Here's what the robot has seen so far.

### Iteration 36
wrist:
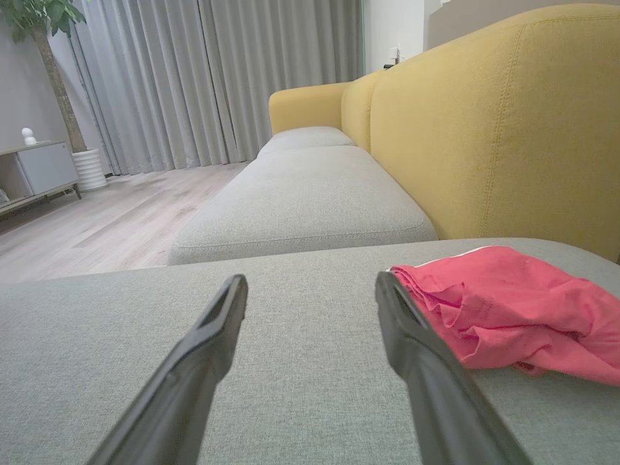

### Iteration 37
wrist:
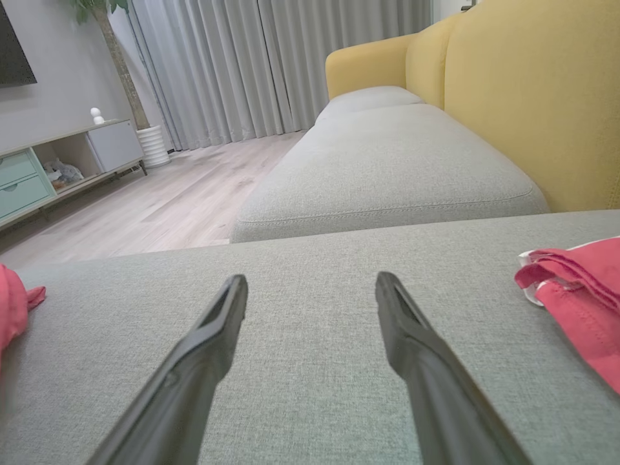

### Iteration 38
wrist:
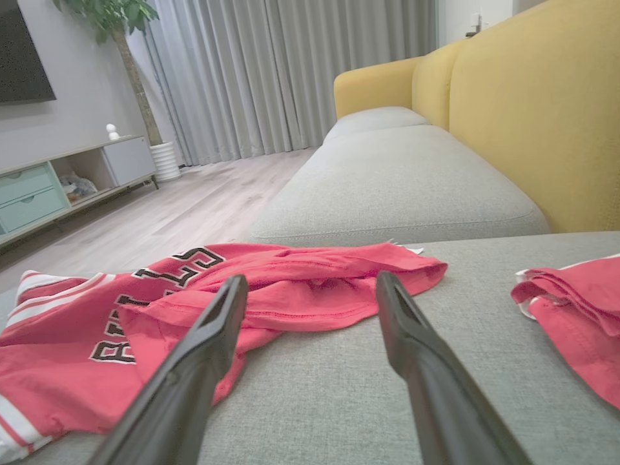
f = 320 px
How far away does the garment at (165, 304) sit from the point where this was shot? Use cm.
26.4
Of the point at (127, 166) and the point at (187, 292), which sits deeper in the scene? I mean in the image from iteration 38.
point at (127, 166)
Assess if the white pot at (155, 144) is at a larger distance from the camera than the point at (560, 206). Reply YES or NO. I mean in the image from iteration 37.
YES
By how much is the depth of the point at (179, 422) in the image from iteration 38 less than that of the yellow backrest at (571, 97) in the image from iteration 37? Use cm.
44.2
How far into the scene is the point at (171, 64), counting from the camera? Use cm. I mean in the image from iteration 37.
340.8
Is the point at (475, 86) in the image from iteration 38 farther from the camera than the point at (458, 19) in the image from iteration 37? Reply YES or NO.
NO
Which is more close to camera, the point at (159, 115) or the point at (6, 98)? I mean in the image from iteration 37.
point at (6, 98)
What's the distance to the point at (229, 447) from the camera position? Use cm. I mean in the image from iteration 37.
15.8
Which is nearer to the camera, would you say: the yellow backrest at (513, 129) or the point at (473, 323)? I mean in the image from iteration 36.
point at (473, 323)
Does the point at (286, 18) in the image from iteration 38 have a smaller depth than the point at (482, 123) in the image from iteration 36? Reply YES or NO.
NO
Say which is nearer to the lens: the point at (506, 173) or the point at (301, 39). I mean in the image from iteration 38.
point at (506, 173)
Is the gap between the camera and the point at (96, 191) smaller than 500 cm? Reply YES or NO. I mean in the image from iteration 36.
YES
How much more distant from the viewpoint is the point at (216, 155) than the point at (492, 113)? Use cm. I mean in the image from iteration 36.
306.2
